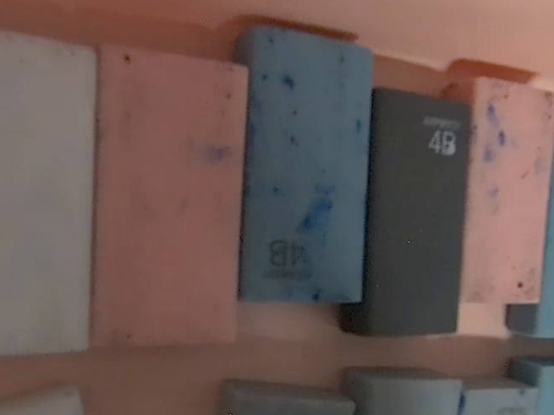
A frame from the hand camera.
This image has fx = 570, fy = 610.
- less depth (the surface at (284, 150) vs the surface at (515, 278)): The surface at (284, 150)
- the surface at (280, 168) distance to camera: 4 in
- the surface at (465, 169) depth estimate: 5 in
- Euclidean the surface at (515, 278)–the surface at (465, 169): 1 in
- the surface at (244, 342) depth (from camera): 4 in
